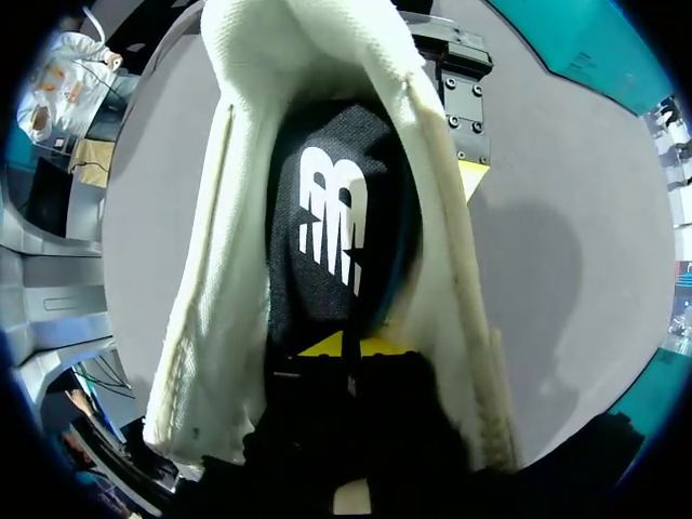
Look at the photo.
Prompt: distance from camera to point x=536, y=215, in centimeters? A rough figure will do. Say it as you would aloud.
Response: Twelve centimetres.

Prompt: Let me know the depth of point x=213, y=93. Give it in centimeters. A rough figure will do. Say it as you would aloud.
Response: Sixteen centimetres.

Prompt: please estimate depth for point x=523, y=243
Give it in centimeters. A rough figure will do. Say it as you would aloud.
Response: Twelve centimetres.

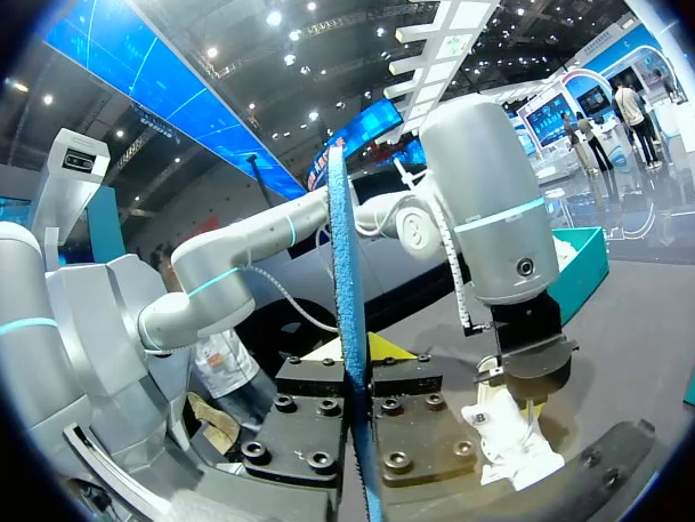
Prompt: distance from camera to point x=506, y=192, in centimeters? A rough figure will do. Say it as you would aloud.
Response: Fifteen centimetres.

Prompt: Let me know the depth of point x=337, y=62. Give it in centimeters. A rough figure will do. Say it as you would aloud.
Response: Four hundred twenty-three centimetres.

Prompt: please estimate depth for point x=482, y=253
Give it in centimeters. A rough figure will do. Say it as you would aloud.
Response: Eighteen centimetres.

